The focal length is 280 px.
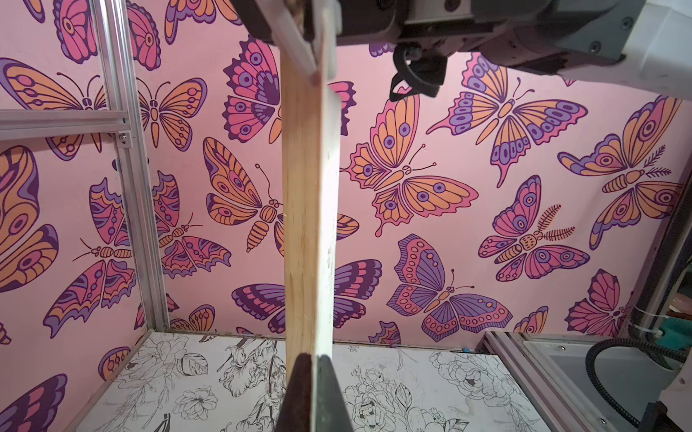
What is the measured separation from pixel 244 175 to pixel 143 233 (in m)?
0.232

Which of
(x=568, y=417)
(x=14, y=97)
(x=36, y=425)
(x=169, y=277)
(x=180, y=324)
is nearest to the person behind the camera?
(x=14, y=97)

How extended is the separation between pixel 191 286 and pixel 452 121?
61.5cm

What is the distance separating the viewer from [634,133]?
0.536 meters

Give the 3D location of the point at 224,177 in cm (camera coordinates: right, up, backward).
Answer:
(-23.7, 7.0, -51.6)

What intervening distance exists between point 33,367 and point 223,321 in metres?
0.320

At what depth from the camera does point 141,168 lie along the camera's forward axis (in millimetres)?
491

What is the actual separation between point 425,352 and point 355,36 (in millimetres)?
586

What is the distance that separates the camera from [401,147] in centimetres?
51.7

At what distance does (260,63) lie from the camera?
45.7 centimetres

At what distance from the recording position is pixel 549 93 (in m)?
0.506

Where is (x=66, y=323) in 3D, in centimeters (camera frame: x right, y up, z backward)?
(-42.6, -15.4, -37.8)

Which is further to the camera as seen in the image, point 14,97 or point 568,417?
point 568,417

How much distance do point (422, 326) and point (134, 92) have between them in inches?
28.49

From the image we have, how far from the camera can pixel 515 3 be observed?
86 millimetres

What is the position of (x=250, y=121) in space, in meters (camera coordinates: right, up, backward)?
(-0.176, 0.160, -0.486)

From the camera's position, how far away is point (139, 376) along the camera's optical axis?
17.79 inches

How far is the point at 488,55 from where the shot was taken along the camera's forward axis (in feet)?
0.661

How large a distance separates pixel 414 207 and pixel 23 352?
62.6 cm

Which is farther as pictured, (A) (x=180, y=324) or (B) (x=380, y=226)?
(A) (x=180, y=324)

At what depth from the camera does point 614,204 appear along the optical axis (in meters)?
0.574

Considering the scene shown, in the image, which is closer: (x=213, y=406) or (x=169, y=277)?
(x=213, y=406)

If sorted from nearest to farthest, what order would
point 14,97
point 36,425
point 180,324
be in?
point 14,97, point 36,425, point 180,324
